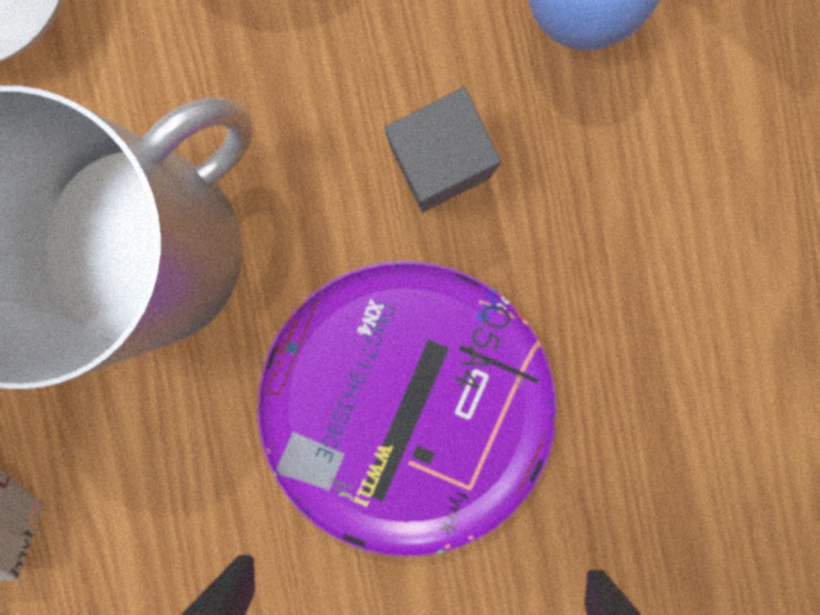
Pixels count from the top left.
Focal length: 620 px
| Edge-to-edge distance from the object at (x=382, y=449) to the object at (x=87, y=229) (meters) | 0.03 |
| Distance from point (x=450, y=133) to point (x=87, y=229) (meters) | 0.18 |
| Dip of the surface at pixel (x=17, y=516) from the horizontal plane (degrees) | 90 |
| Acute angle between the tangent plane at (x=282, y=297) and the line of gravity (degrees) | 90 |
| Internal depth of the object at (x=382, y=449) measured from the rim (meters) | 0.01 |
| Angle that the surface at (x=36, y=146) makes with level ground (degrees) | 89 |
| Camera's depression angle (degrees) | 86 |
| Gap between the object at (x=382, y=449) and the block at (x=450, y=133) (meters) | 0.02 |
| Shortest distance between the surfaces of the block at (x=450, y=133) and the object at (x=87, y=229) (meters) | 0.05 |
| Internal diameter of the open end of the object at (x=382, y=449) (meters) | 0.14 |
